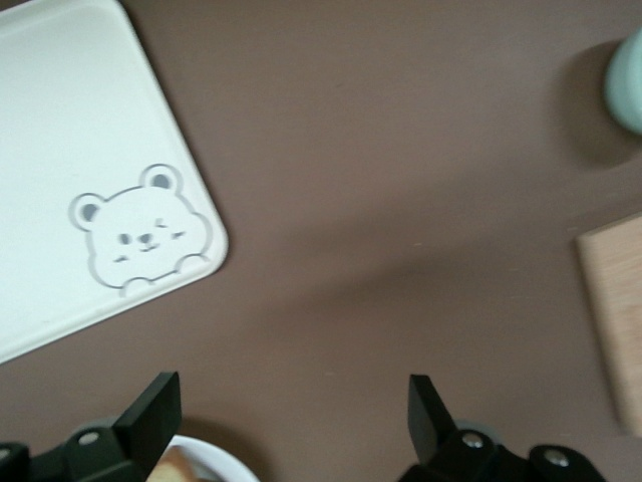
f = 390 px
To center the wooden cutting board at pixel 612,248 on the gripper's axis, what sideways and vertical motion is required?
Slide 31.0 centimetres to the right and 2.7 centimetres up.
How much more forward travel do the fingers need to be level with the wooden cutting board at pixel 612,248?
23.3 centimetres along the approach axis.
